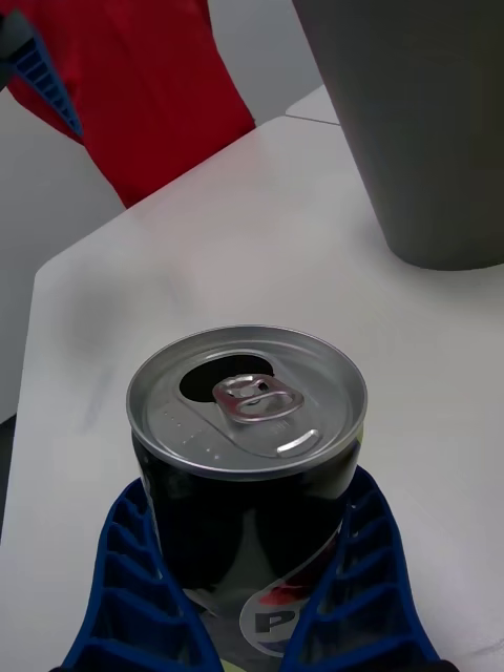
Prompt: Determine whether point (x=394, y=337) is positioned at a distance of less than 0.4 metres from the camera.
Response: Yes

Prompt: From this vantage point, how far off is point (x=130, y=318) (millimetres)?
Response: 508 millimetres

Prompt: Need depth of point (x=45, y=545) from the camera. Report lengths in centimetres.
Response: 31.0 centimetres

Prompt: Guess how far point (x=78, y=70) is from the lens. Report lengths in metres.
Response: 0.718 metres

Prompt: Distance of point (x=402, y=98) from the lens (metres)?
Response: 0.250 metres

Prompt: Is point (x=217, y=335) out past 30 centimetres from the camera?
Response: No

